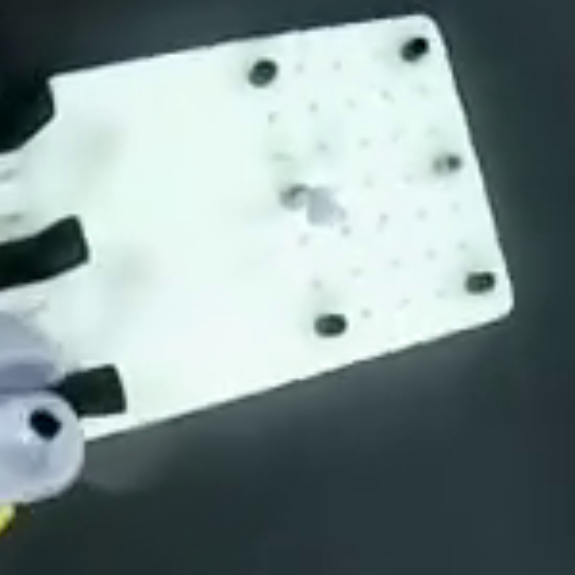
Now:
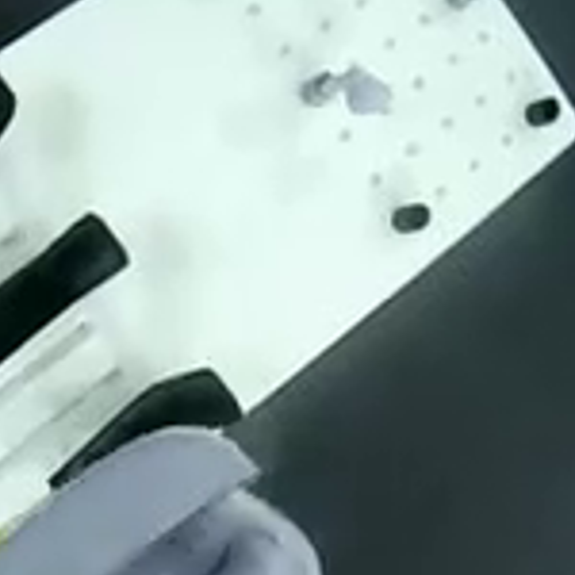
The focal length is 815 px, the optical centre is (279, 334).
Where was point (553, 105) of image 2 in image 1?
[491, 281]
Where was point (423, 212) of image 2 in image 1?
[342, 324]
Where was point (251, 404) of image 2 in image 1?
[143, 415]
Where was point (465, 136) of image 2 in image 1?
[406, 278]
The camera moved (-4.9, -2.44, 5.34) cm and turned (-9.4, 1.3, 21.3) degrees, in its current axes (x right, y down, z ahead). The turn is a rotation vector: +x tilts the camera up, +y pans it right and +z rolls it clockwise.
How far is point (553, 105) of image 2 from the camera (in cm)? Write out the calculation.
Same point in image 1: (491, 281)
Lens distortion: too large to triangulate
Depth by eye: about 31.8 cm
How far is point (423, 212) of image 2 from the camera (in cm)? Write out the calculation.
Same point in image 1: (342, 324)
Lens distortion: small
With the camera's turn undone = (342, 324) rotated by (9.4, -1.3, -21.3) degrees = (292, 173)
Shift in x = 292 - 423 = -131 px
Pixels from centre = 292 - 279 = 13 px
Depth = (focal length * move right - pixels from centre * move ahead) / shift = (815 * (-4.9) - 13 * 5.34) / (-131) = (-3993.5 - 69.42) / (-131) = -4062.92 / (-131) = 31.0 cm
